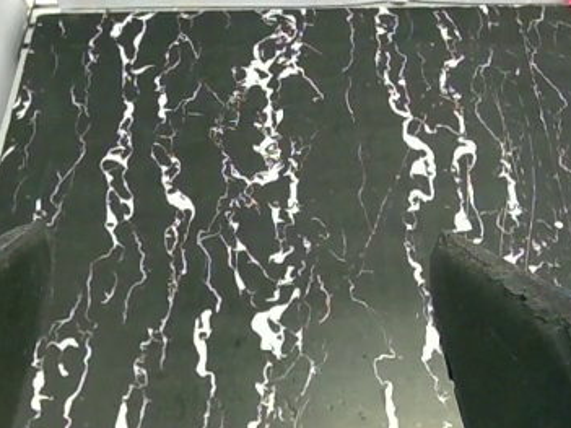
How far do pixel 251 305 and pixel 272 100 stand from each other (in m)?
0.21

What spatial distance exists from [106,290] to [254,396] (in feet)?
0.49

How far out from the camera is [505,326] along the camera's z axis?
109 millimetres

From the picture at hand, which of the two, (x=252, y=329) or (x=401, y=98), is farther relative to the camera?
(x=401, y=98)

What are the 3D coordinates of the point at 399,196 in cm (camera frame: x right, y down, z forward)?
(9.9, -1.7, 56.7)

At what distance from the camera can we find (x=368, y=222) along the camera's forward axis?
0.56 m

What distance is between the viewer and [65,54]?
64.5cm

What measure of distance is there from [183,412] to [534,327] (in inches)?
16.72

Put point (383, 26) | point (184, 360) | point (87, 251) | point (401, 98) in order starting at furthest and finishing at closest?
point (383, 26) → point (401, 98) → point (87, 251) → point (184, 360)

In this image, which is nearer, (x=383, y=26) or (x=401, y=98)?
(x=401, y=98)

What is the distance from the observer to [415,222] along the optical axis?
1.825 ft

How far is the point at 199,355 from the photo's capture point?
1.655 ft

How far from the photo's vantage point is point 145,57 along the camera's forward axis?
0.64m

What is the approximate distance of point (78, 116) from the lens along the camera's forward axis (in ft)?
1.99

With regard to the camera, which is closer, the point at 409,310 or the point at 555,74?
the point at 409,310

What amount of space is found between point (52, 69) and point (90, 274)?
23.6cm

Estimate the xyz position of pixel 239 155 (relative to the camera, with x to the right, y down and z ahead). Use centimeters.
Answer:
(-4.2, -5.5, 58.7)

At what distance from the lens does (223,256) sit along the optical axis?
54.2 centimetres

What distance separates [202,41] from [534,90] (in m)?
0.33

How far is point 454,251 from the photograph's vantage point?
0.437 ft

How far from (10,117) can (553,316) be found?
2.000ft

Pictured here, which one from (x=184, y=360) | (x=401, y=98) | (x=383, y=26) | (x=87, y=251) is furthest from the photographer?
(x=383, y=26)

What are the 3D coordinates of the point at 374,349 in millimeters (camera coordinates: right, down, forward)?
(68, 103, 507)
